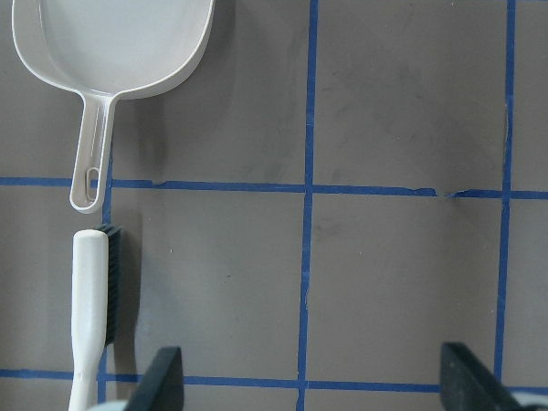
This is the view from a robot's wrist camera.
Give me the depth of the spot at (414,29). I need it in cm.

49.6 cm.

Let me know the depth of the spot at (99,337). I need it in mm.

471 mm.

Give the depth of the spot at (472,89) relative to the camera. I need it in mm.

497 mm.

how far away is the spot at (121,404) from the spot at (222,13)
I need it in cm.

48.9 cm.

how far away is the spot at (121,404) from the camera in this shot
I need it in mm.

520 mm.

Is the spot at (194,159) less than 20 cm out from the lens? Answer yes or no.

No.

